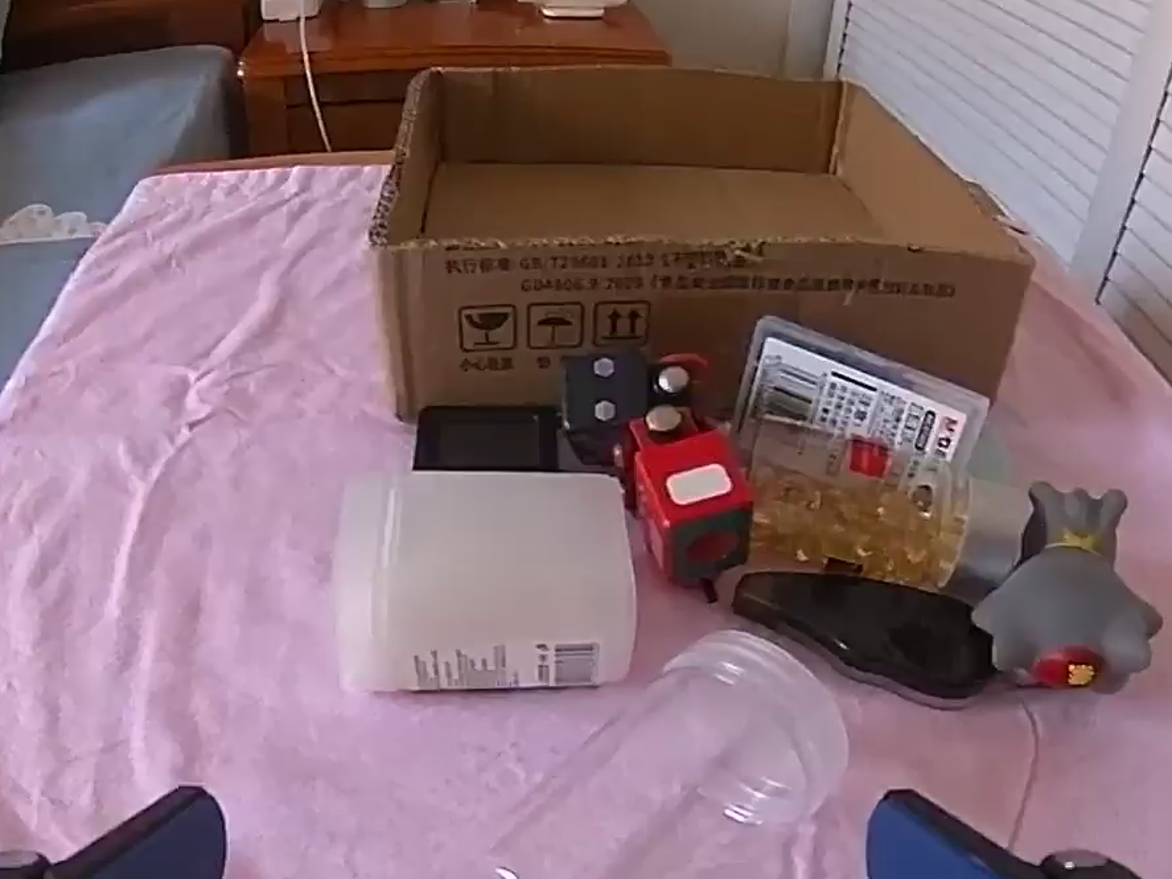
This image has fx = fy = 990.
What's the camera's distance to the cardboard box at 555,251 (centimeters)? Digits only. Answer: 32.9
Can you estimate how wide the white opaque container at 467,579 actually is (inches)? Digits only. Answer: 3.2
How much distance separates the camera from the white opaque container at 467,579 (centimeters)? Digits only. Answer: 26.7
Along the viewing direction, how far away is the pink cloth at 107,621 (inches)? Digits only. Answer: 12.0
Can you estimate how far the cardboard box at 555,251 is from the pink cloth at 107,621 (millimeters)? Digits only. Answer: 197
